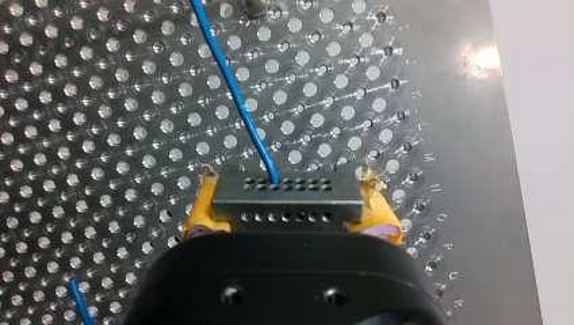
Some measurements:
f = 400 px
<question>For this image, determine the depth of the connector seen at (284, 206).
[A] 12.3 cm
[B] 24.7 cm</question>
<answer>[A]</answer>
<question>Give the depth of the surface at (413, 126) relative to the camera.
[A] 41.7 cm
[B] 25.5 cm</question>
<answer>[B]</answer>
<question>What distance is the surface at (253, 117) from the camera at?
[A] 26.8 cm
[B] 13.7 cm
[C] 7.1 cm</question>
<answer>[A]</answer>
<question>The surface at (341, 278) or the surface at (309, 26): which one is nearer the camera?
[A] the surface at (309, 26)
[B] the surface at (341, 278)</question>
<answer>[B]</answer>
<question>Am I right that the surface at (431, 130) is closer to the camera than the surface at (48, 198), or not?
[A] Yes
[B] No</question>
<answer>[A]</answer>
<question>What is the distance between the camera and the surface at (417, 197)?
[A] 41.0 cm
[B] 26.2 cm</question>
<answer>[B]</answer>
